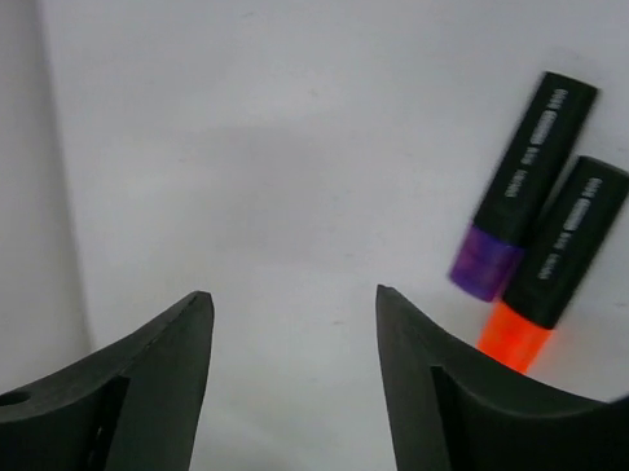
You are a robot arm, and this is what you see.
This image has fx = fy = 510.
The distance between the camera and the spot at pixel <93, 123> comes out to 56.7cm.
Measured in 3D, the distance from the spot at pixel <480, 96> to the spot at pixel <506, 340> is 11.6cm.
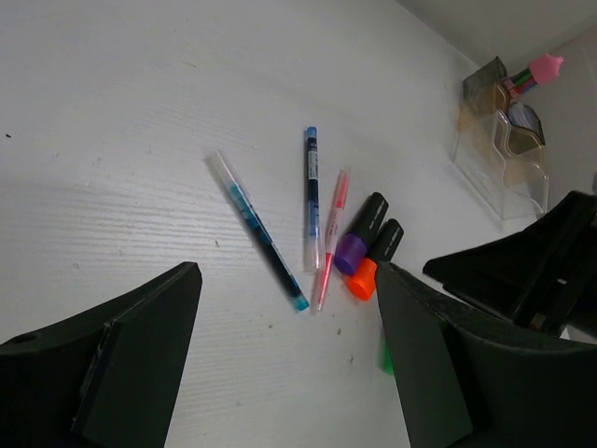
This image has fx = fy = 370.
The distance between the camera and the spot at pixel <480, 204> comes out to 56.0cm.
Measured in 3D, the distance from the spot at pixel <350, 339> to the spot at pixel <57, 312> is 22.1cm.
